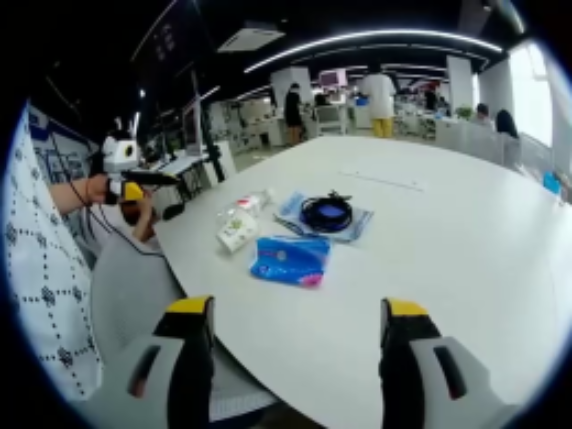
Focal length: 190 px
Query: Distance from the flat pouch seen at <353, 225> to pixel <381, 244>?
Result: 7.1 cm
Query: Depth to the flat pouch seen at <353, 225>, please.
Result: 37.3 cm
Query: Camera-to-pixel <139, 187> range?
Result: 23.8 cm
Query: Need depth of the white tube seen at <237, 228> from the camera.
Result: 36.8 cm
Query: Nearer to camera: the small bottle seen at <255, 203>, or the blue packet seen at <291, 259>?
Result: The blue packet
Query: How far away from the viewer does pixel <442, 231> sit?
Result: 31.1 cm
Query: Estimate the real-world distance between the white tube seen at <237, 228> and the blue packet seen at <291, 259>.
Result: 12.8 cm
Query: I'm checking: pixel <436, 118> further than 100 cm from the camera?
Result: Yes
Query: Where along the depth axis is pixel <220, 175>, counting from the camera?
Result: 86.2 cm
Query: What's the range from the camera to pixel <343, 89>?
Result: 305.3 cm
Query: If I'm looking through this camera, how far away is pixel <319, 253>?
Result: 30.5 cm
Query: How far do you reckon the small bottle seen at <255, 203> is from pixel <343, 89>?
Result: 377.8 cm
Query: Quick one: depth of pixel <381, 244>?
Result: 32.8 cm
